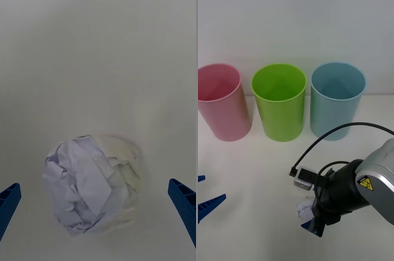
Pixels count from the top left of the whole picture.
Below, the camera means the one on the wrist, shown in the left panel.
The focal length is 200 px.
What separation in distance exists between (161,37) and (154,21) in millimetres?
18

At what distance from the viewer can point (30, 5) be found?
0.210 meters

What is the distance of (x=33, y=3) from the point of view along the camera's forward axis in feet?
0.689

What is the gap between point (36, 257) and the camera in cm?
19.3

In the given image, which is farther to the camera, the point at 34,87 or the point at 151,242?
the point at 34,87

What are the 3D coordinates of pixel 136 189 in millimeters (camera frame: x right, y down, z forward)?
(25, 39, 130)

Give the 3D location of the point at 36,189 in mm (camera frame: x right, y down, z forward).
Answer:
(-61, 59, 197)

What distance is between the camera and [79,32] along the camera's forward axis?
20.2 cm

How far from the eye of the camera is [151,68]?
0.191 meters

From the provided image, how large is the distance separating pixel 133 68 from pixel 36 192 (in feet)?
0.509

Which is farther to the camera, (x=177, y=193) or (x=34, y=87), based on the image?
(x=34, y=87)

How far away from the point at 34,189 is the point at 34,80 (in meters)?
0.110

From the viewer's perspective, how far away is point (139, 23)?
0.195 meters

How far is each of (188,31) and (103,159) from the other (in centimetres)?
15.4

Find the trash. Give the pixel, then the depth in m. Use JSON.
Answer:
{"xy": [93, 185], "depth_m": 0.113}

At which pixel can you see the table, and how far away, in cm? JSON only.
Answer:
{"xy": [96, 43], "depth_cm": 19.9}

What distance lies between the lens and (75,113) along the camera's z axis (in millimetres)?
197

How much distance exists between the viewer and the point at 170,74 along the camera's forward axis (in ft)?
0.619

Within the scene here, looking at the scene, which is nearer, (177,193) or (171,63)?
(177,193)
